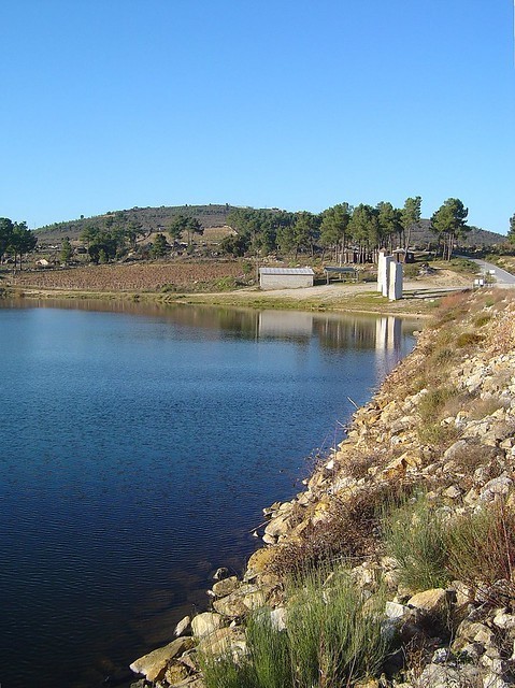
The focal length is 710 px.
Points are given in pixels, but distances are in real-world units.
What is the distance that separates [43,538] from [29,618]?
2951mm

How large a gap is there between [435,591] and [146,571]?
20.1ft

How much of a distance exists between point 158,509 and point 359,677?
9.22m

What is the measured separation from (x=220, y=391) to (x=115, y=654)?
19975 mm

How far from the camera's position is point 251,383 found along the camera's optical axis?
31828 mm

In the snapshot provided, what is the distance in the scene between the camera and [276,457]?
19.0 metres

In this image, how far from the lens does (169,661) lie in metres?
8.61

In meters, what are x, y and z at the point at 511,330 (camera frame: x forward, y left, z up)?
(22.41, -7.95, 0.42)

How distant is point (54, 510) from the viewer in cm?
1453

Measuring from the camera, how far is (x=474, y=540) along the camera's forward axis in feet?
24.7

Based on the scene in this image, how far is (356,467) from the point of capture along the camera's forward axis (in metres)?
14.0

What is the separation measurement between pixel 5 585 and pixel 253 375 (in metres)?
23.3

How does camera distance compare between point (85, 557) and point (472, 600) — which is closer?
point (472, 600)

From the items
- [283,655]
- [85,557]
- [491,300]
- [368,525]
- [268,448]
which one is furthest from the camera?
[491,300]

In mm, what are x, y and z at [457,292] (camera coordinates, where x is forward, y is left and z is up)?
(65375, -18292, 4671)

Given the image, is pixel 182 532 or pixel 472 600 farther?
pixel 182 532

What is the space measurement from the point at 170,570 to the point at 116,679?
10.6 ft

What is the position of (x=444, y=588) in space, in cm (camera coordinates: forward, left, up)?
(744, -195, -255)

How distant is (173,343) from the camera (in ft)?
156

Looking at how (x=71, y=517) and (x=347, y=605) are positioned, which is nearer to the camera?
(x=347, y=605)

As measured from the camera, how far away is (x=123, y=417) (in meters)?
23.5

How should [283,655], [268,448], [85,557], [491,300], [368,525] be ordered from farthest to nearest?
[491,300] > [268,448] > [85,557] > [368,525] > [283,655]

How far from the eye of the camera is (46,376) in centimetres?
3192
